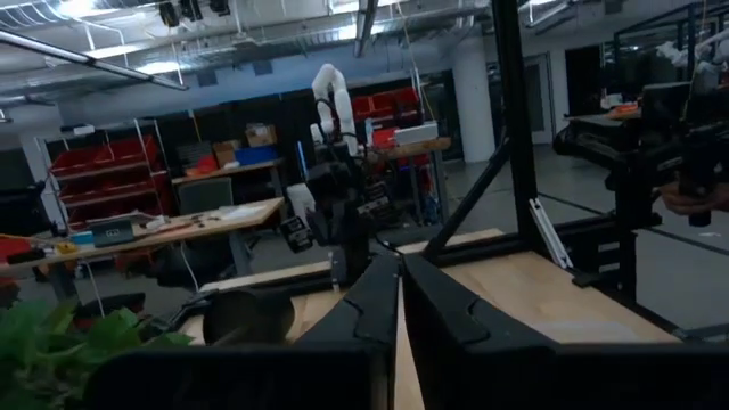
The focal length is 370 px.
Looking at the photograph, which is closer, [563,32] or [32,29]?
[32,29]

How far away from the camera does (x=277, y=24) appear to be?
4307mm

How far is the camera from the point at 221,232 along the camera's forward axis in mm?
2129

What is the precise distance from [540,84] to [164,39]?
4.79 meters

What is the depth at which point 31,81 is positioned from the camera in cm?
443.2

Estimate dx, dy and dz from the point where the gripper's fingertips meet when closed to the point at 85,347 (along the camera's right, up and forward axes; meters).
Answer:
(-0.214, -0.082, 0.155)

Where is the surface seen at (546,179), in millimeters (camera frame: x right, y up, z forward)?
(2193, 366, 4504)

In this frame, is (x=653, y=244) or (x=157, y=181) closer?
(x=653, y=244)

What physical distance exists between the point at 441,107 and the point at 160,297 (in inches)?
159.41

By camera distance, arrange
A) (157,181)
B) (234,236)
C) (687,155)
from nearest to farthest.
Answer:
(687,155) < (234,236) < (157,181)

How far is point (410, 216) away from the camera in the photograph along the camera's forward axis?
11.904ft

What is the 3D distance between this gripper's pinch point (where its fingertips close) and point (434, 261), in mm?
699

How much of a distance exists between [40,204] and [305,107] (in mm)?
2952

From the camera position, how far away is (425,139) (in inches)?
105.54

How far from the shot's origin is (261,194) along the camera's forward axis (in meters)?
4.08

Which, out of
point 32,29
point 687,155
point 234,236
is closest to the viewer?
point 687,155

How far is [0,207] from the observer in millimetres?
2483

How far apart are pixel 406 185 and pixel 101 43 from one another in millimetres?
3744

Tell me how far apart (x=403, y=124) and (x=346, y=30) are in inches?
77.77

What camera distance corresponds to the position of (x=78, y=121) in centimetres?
473.5

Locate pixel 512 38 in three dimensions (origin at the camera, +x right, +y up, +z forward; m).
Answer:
(0.278, 0.329, 0.703)

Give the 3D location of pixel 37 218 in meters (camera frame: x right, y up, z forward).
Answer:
(-2.448, -0.066, 2.705)

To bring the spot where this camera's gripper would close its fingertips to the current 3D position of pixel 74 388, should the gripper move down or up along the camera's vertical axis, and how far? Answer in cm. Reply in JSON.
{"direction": "down", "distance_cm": 9.9}

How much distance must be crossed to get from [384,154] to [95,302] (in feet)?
8.24

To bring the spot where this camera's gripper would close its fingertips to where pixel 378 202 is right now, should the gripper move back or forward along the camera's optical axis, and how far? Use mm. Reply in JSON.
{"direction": "forward", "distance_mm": 478}

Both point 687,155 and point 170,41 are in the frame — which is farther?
point 170,41

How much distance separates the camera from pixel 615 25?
4.92 metres
